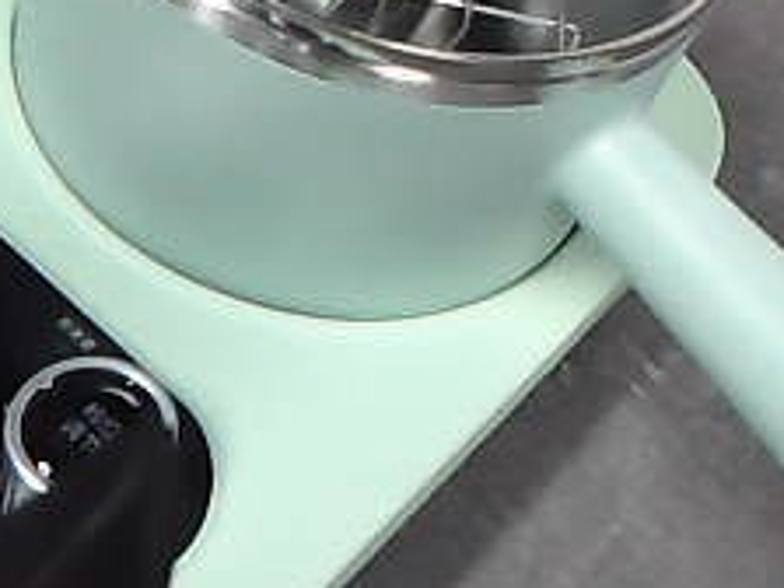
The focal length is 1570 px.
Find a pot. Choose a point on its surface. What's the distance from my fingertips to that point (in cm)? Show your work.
Where the fingertips would meet: at (527, 468), depth ≈ 12.3 cm
Pot: at (351, 33), depth ≈ 29.4 cm
Forward = object depth − fingertip depth = 29.4 − 12.3 = 17.1 cm
Right of the fingertips ≈ -3.1 cm
Down from the fingertips ≈ -4.0 cm
Distance = √(forward² + right² + down²) = √(17.1² + (-3.1)² + (-4.0)²) = 17.8 cm
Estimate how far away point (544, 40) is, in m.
0.385
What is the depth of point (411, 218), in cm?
33.3
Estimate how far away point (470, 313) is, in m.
0.374
